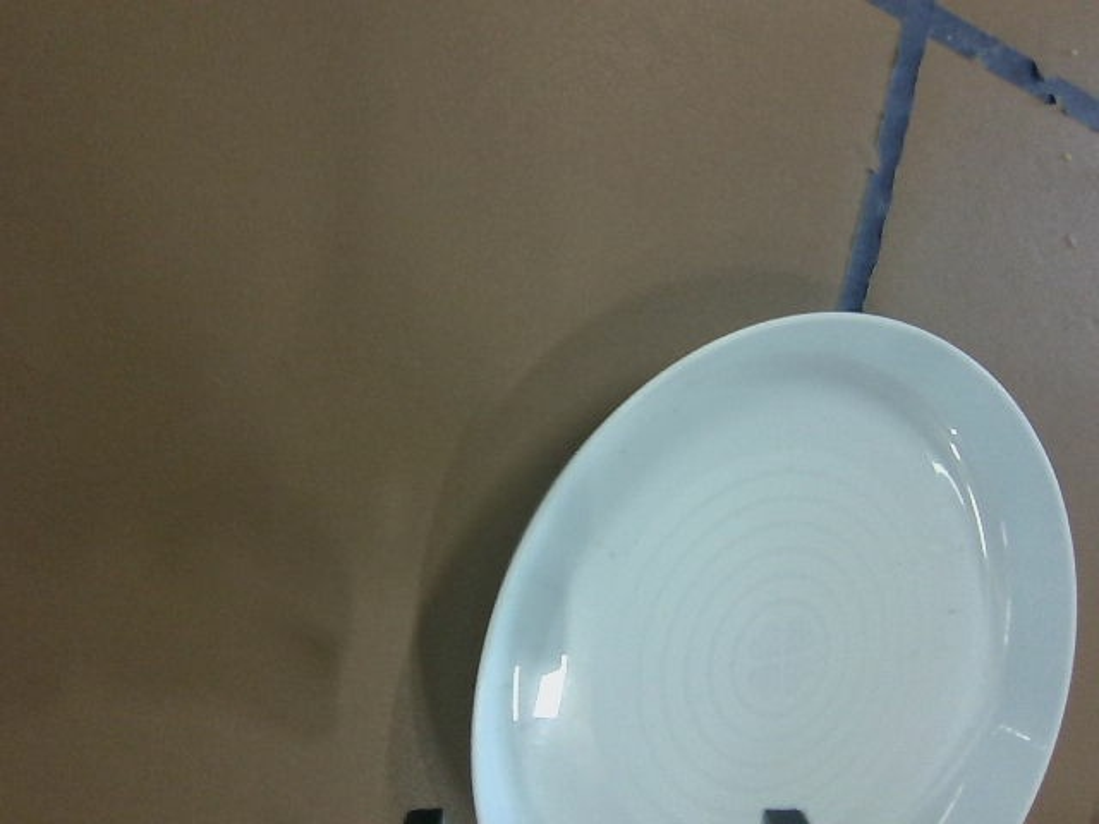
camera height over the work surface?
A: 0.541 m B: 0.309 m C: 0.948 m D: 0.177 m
D
